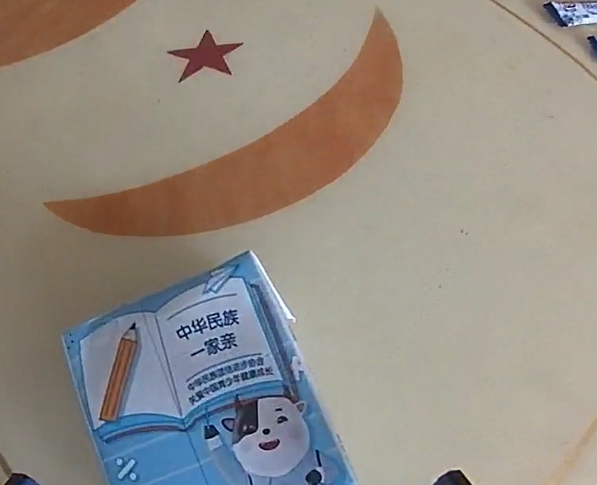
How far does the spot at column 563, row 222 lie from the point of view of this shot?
~19.9 cm
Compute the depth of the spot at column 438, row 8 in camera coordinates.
~25.9 cm
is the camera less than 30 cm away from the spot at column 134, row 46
Yes
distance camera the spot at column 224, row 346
~12.9 cm
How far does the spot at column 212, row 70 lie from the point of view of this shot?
~23.2 cm
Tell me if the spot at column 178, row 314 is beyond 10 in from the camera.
No
